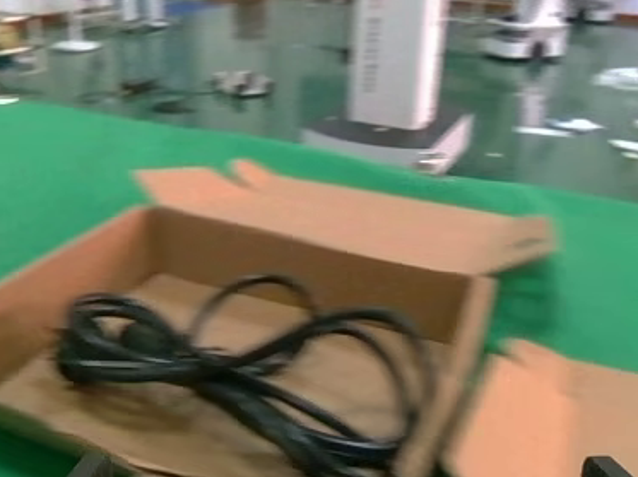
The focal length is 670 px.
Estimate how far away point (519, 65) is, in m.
5.098
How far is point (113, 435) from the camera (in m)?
0.343
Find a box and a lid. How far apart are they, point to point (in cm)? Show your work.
Box: at (419, 259), depth ≈ 45.2 cm
Lid: at (389, 228), depth ≈ 55.6 cm
Gap in the image plane ≈ 1.7 cm
Depth gap = 55.6 − 45.2 = 10.4 cm
Straight-line distance = √(gap in the image plane² + depth gap²) = √(1.7² + 10.4²) = 10.5 cm
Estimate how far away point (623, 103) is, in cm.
414.9
